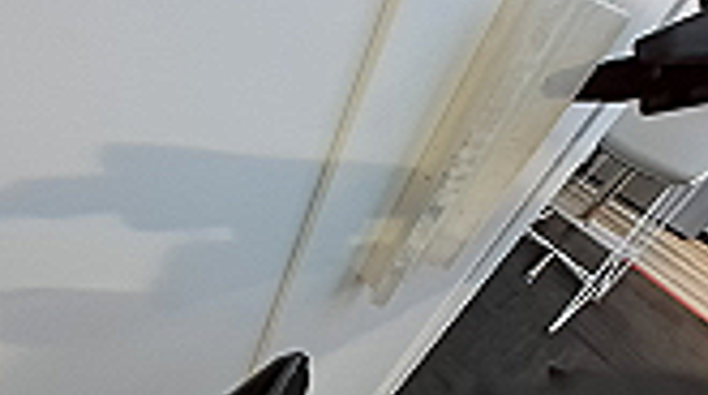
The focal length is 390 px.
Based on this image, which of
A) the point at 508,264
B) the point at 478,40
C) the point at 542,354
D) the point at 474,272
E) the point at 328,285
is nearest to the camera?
the point at 478,40

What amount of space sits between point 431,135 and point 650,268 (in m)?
2.778

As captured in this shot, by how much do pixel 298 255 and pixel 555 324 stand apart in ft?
5.871

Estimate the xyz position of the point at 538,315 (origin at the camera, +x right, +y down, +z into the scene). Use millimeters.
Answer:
(823, 527, 1701)

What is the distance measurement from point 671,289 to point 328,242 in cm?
274.2

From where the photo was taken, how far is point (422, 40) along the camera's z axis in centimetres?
17.1

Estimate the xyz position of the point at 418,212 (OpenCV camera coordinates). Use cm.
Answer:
(3.9, 0.9, 23.2)

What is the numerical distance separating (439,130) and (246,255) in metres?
0.127

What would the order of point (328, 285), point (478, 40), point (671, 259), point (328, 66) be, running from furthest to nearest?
1. point (671, 259)
2. point (328, 285)
3. point (478, 40)
4. point (328, 66)

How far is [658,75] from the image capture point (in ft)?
0.839

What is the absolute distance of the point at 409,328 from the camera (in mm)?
569

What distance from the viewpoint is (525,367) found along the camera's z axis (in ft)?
4.730

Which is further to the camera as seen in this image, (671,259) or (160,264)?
(671,259)

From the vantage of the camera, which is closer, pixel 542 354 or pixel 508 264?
pixel 542 354

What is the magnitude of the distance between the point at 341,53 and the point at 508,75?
0.283ft

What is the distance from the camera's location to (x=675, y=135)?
1.283 meters

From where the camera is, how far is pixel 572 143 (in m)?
0.469

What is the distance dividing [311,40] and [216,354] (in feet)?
0.673

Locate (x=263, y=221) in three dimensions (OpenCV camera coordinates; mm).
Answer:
(-44, 12, 189)

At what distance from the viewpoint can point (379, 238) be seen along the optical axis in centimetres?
26.7

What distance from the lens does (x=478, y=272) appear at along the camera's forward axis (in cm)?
63.2

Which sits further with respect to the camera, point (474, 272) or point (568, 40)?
point (474, 272)

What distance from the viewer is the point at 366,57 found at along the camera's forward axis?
15.9cm
